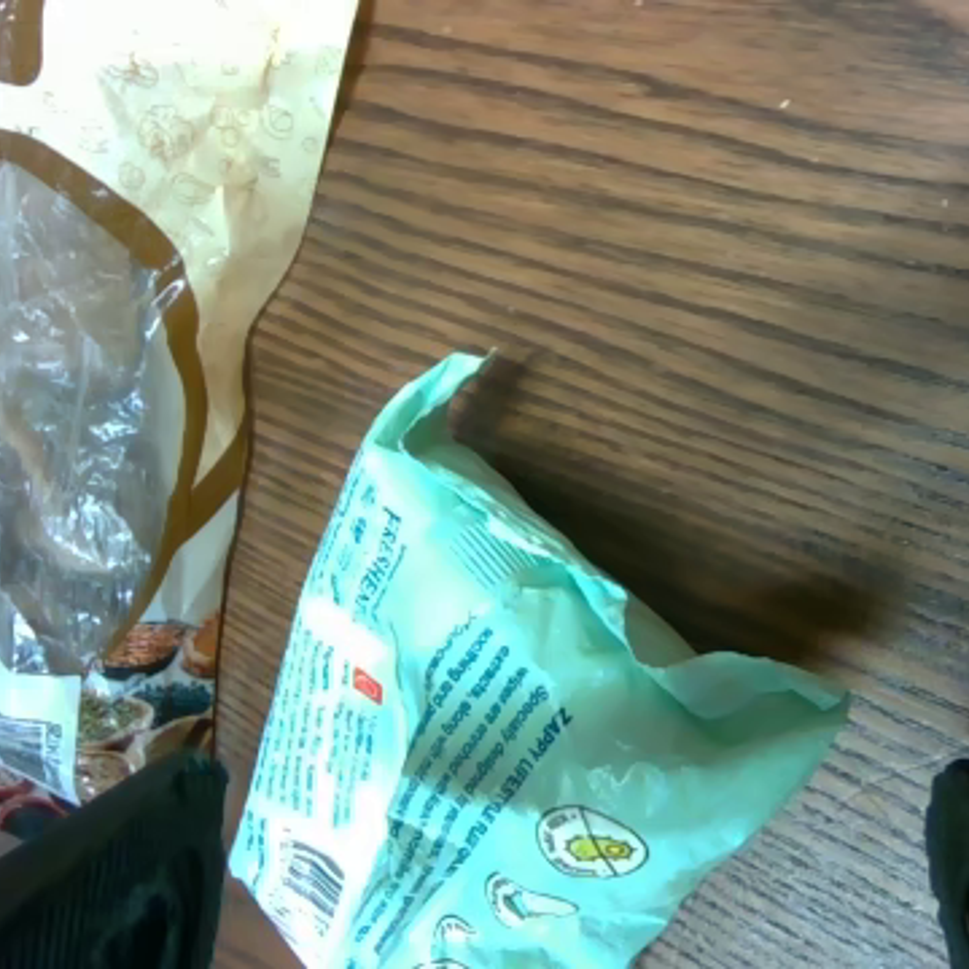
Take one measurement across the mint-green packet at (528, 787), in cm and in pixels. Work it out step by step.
True size ≈ 6.2 cm
Opposite edges: (304, 581), (671, 918)
Size in pixels = √((671 − 304)² + (918 − 581)²) = 498 px
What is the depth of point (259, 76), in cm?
13.7
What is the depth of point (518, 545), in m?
0.10
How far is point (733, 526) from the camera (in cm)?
12.0
